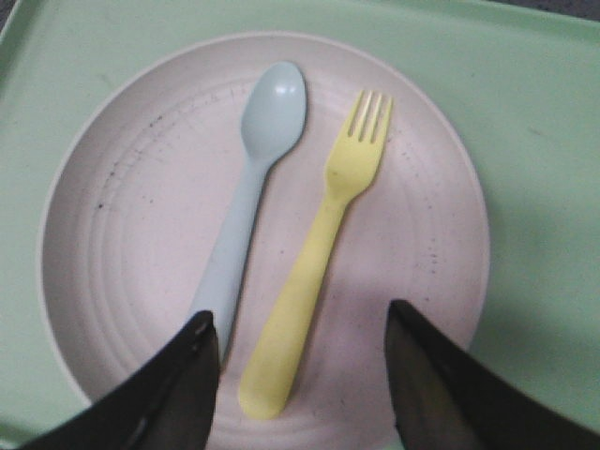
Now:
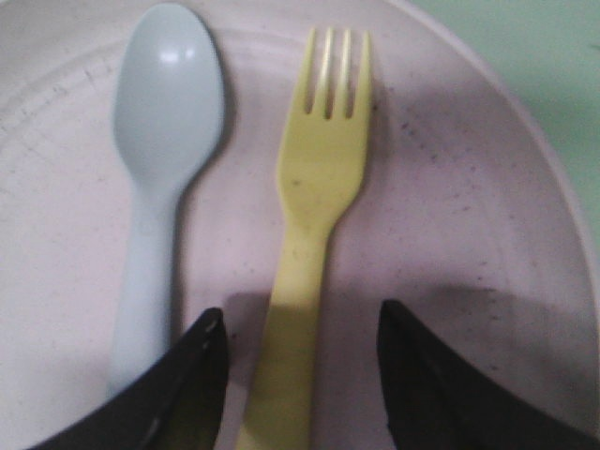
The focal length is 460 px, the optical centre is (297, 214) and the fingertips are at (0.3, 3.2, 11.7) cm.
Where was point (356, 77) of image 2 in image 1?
[381, 120]
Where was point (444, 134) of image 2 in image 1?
[425, 162]
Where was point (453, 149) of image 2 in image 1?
[429, 172]
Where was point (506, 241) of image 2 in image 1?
[448, 228]
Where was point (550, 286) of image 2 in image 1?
[464, 256]
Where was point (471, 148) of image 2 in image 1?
[438, 172]
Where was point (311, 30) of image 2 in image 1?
[361, 90]
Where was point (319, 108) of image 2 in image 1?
[356, 134]
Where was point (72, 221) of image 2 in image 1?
[205, 171]
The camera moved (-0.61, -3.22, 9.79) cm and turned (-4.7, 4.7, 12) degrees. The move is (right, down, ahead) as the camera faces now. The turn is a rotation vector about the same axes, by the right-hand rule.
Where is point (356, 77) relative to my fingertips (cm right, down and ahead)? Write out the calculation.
Match in image 1: (381, 120)
Lens distortion: small
Without the rotation = (381, 120) rotated by (4.7, -4.7, -12) degrees = (319, 70)
Shift in x = 319 - 356 = -37 px
Pixels from centre = 319 - 297 = 22 px
Depth = (focal length * move right - pixels from centre * move ahead) / shift = (460 * (-0.61) - 22 * 9.79) / (-37) = (-280.6 - 215.38) / (-37) = -495.98 / (-37) = 13.4 cm
Right of the camera = (x - centre x) * depth / focal length = (356 - 297) * 13.4 / 460 = 1.7 cm
Down from the camera = (y - centre y) * depth / focal length = (77 - 214) * 13.4 / 460 = -4.0 cm
Offset = (right, down, depth) - fingertips = (1.7, -4.0, 13.4) - (0.3, 3.2, 11.7) = (1.4, -7.2, 1.7) cm
Would closing now pinch that exact spot? no
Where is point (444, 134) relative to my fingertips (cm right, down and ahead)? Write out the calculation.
Match in image 1: (425, 162)
Lens distortion: small
Without the rotation = (425, 162) rotated by (4.7, -4.7, -12) degrees = (370, 103)
Shift in x = 370 - 444 = -74 px
Pixels from centre = 370 - 297 = 73 px
Depth = (focal length * move right - pixels from centre * move ahead) / shift = (460 * (-0.61) - 73 * 9.79) / (-74) = (-280.6 - 714.67) / (-74) = -995.27 / (-74) = 13.4 cm
Right of the camera = (x - centre x) * depth / focal length = (444 - 297) * 13.4 / 460 = 4.3 cm
Down from the camera = (y - centre y) * depth / focal length = (134 - 214) * 13.4 / 460 = -2.3 cm
Offset = (right, down, depth) - fingertips = (4.3, -2.3, 13.4) - (0.3, 3.2, 11.7) = (4.0, -5.5, 1.7) cm
Would closing now pinch that exact spot? no
